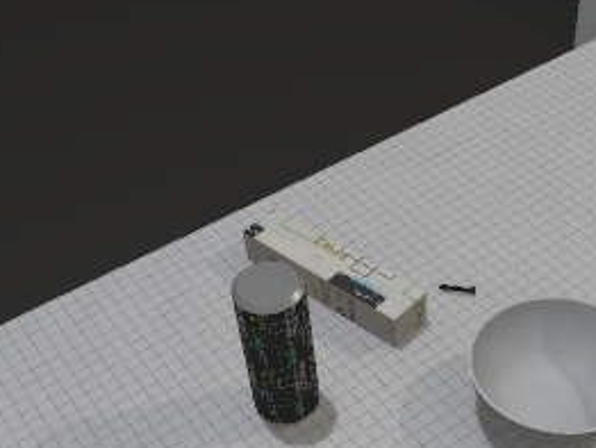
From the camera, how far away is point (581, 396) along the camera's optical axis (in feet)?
2.425

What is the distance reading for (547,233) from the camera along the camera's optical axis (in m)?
0.893

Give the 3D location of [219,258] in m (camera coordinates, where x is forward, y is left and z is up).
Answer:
(0.910, 0.073, -0.032)

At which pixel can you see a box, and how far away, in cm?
[340, 276], 82.5 cm

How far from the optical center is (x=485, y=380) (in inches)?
29.10

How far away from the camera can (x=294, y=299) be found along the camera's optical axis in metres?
0.672

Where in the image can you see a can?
[276,339]

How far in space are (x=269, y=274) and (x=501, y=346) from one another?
20.7 centimetres

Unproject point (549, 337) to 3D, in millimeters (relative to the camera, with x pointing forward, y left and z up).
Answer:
(770, -204, -92)

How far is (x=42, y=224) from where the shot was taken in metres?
1.971

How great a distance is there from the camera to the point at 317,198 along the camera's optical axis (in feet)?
3.158

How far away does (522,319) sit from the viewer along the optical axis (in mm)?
767

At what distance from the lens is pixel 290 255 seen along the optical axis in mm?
851
